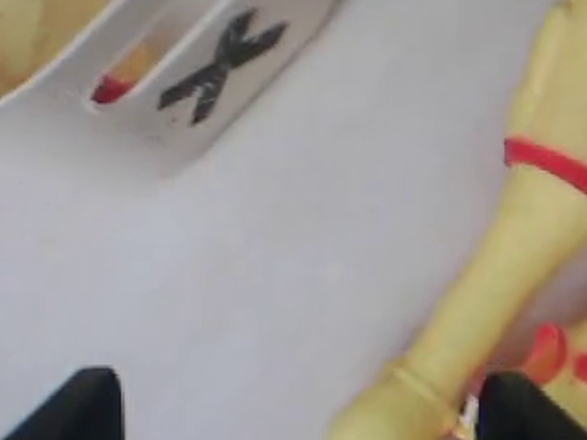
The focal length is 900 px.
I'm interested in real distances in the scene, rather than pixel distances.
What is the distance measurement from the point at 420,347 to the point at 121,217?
150 mm

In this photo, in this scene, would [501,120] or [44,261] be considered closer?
[501,120]

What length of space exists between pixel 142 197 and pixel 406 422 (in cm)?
15.7

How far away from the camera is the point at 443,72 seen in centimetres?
36.9

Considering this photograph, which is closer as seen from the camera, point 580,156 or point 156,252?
point 580,156

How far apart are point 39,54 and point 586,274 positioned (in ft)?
0.722

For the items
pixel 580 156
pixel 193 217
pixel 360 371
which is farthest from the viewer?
pixel 193 217

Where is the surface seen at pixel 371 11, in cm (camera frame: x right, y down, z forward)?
(3.3, -8.8, 38.1)

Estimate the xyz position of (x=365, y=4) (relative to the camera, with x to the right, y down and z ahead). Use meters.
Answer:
(0.031, -0.092, 0.382)

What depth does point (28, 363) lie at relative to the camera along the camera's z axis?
0.390 m

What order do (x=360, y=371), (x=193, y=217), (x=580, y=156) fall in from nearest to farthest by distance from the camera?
(x=580, y=156) → (x=360, y=371) → (x=193, y=217)

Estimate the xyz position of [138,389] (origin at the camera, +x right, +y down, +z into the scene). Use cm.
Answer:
(-6.4, 7.0, 37.7)

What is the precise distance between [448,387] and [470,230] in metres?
0.074

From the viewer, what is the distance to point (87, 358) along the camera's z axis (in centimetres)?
38.5

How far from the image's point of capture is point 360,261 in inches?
14.33

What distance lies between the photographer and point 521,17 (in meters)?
0.365

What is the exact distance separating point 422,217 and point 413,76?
2.34 inches

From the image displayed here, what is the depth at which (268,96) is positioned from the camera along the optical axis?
385mm

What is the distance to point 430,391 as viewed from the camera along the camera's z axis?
0.304 metres

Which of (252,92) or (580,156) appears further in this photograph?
(252,92)

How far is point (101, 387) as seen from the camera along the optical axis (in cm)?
10.9

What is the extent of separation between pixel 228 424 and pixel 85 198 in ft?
0.382

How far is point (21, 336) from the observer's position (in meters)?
0.393
